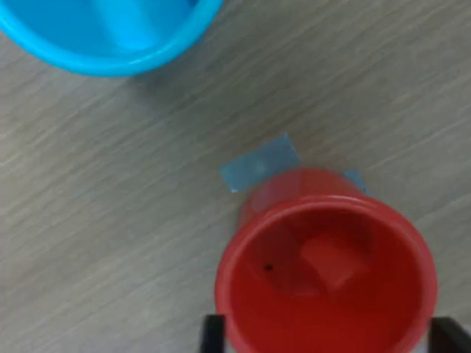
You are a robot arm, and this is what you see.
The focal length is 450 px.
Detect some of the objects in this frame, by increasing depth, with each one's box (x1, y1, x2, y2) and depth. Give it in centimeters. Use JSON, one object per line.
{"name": "blue plastic bowl", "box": [0, 0, 222, 76], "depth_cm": 21.6}
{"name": "blue tape piece", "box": [220, 134, 300, 193], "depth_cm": 25.2}
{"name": "blue tape piece", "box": [343, 169, 372, 196], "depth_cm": 25.5}
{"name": "red plastic cup", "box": [216, 169, 437, 353], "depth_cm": 26.4}

